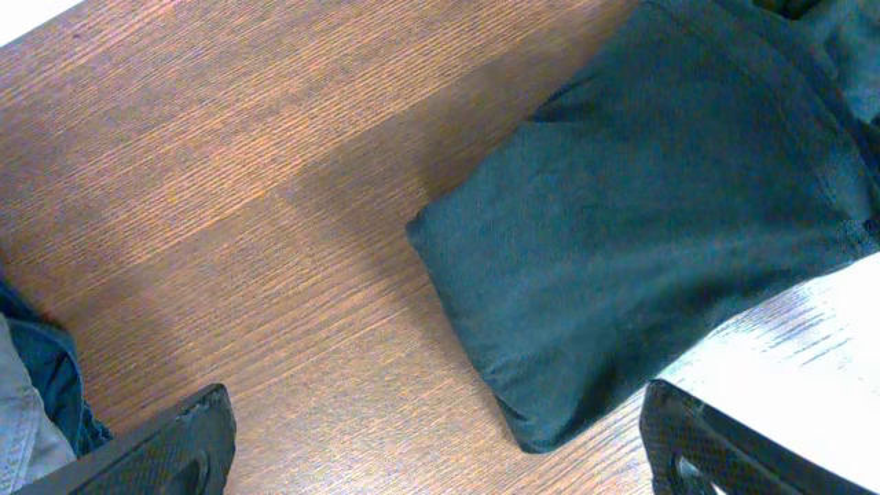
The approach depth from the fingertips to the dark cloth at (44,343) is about 129 mm.
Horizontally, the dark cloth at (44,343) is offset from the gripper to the left.
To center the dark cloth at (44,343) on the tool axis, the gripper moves 224 mm to the left and 86 mm down.
